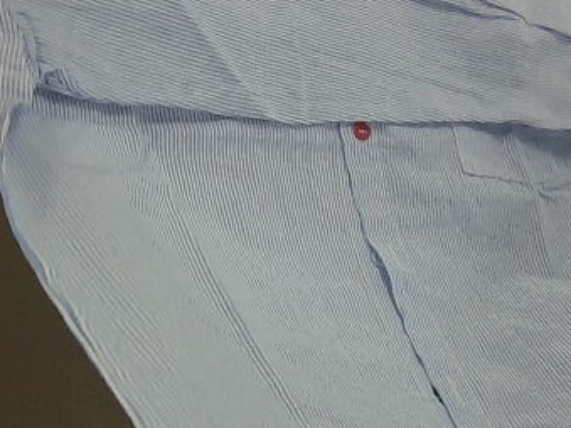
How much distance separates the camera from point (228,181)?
18.9 inches
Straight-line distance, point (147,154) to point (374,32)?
7.3 inches
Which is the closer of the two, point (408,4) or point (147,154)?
Point (147,154)
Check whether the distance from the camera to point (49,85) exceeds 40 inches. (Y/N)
N
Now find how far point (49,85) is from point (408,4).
10.1 inches
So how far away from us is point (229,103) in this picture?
19.3 inches
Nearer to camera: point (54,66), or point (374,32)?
Point (54,66)
